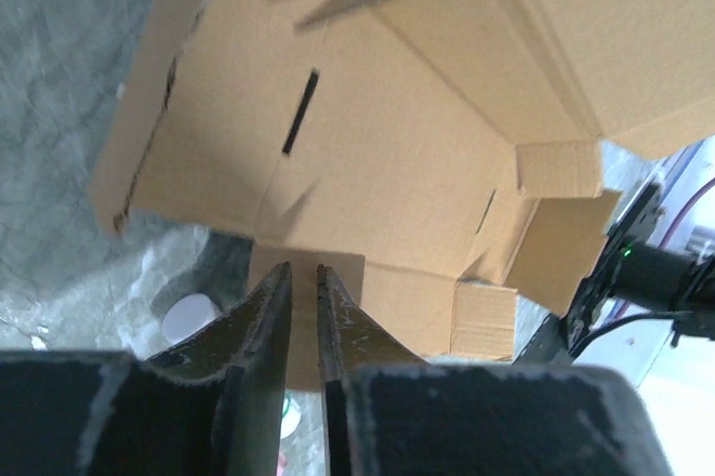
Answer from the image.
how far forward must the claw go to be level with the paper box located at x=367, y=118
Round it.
Around 7 cm
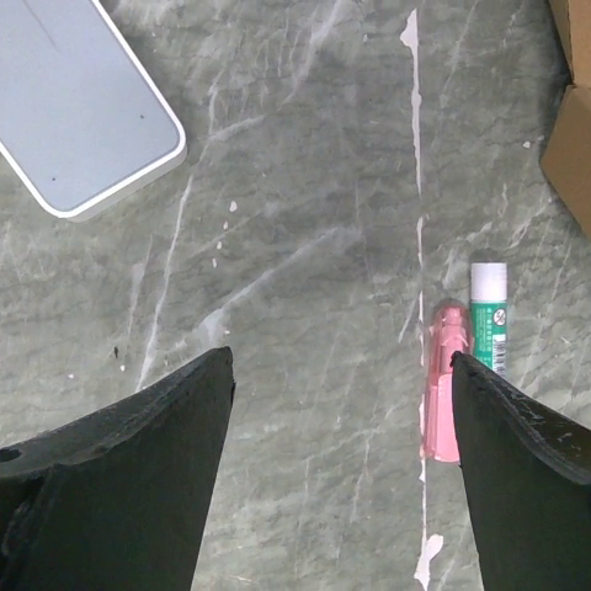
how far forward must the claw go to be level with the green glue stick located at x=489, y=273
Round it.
Around 11 cm
